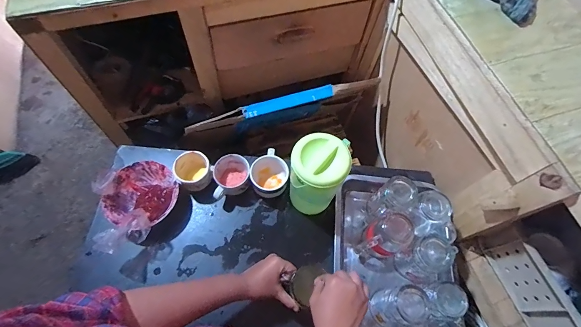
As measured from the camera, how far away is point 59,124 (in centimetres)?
175.6

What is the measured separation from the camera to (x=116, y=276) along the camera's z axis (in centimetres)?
67.7

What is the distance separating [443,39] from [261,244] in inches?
22.77

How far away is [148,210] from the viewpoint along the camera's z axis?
2.204 ft

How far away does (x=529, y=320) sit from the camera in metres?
0.688

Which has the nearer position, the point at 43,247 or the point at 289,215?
the point at 289,215

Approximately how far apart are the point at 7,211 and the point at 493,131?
2.075 meters

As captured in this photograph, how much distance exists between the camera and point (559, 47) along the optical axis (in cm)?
58.3

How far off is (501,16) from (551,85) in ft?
0.586

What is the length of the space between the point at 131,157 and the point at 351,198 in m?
0.567

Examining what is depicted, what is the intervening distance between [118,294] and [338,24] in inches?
29.73

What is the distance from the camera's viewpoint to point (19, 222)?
5.072 ft

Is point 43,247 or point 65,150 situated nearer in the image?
point 43,247

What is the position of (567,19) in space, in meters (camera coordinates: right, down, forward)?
(0.561, -0.291, 0.627)

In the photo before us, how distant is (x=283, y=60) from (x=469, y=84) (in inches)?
18.65

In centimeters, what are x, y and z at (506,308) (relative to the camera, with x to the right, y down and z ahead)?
(48.7, 32.6, 69.8)

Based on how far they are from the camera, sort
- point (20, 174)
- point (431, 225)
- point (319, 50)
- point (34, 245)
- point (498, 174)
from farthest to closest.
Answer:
point (20, 174) → point (34, 245) → point (319, 50) → point (431, 225) → point (498, 174)

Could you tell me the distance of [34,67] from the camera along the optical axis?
188.2 cm

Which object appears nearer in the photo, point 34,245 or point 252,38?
point 252,38

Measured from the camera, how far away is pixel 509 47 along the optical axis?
0.578 meters

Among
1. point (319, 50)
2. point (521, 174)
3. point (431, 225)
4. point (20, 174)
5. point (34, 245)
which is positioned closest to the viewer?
point (521, 174)

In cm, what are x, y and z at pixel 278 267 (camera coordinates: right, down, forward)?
(-2.3, 19.1, 57.0)

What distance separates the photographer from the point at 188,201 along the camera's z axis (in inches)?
28.35
